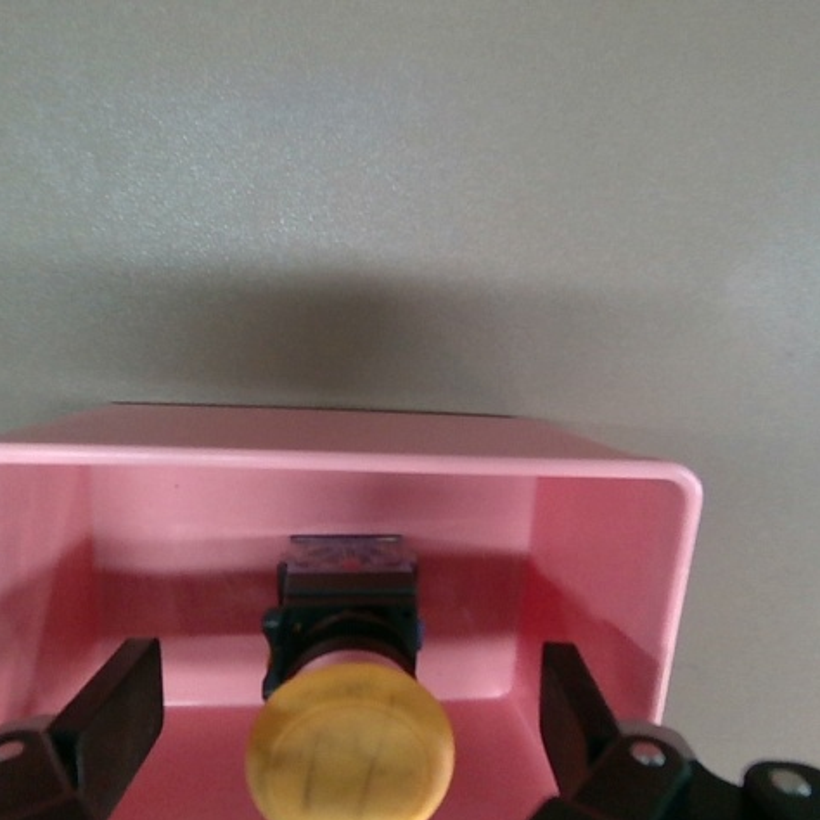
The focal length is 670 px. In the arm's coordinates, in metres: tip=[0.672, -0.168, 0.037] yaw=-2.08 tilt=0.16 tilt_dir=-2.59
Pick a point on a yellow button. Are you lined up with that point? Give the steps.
Yellow button: at (350, 744)
Where the gripper would land: (358, 661)
Gap right in the picture: about -0.005 m
Gap up in the picture: about 0.012 m (measured parallel to the ground, though from here the point appears below the landing spot)
Picture right, in the arm's axes = (cos(yaw), sin(yaw)) = (cos(-2.08), sin(-2.08)) = (-0.487, -0.873)
Picture up, in the arm's axes = (-sin(yaw), cos(yaw)) = (0.873, -0.487)
Move = gap right * picture right + gap up * picture up = -0.005 * (-0.487, -0.873) + 0.012 * (0.873, -0.487) = (0.013, -0.001) m
New position = tip + move = (0.672, -0.168) + (0.013, -0.001) = (0.685, -0.169) m
Distance to move = sqrt(0.013^2 + (-0.001)^2) = 0.013 m
Lined up (within 0.02 m)? 0.013 < 0.02, so yes
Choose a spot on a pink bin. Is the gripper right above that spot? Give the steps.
Pink bin: at (83, 531)
Where the gripper would land: (358, 661)
Gap right in the picture: about -0.070 m
Gap up in the picture: about 0.027 m
Picture right, in the arm's axes = (cos(yaw), sin(yaw)) = (cos(-2.08), sin(-2.08)) = (-0.487, -0.873)
Picture up, in the arm's axes = (-sin(yaw), cos(yaw)) = (0.873, -0.487)
Move = gap right * picture right + gap up * picture up = -0.070 * (-0.487, -0.873) + 0.027 * (0.873, -0.487) = (0.058, 0.048) m
New position = tip + move = (0.672, -0.168) + (0.058, 0.048) = (0.730, -0.120) m
Distance to move = sqrt(0.058^2 + 0.048^2) = 0.075 m
Lined up (within 0.02 m)? 0.075 >= 0.02, so no
